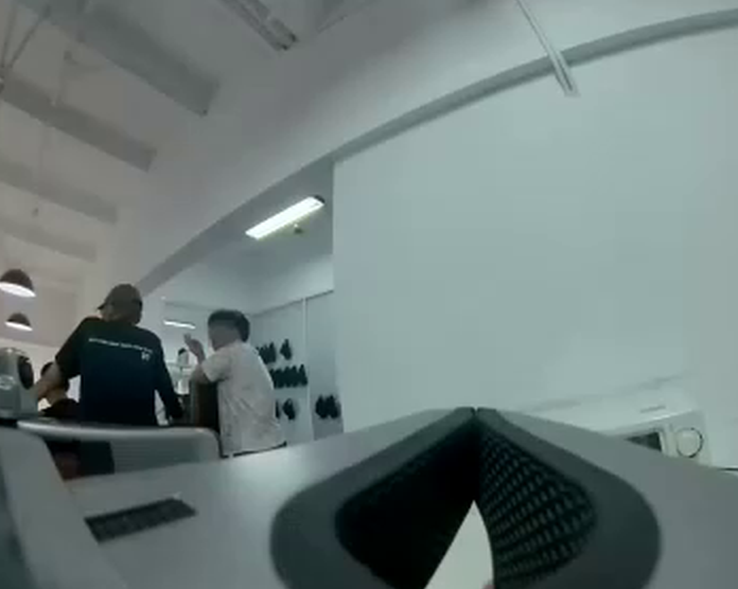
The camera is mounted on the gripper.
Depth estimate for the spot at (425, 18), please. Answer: 120.3 cm
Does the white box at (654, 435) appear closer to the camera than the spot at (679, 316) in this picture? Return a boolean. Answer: True
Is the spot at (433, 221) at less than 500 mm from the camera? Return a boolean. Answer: False
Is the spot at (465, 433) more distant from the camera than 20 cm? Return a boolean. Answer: False
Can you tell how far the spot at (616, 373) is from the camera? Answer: 61.2 cm
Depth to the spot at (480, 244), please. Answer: 90.4 cm
